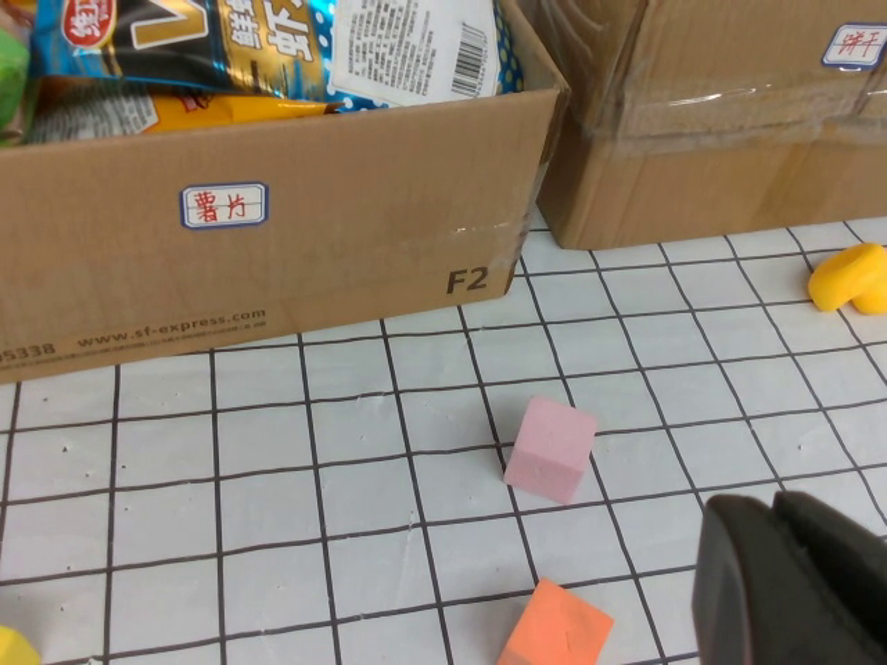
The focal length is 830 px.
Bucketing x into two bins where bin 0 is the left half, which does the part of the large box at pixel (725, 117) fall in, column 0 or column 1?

column 1

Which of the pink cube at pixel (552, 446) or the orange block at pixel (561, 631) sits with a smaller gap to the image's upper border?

the pink cube

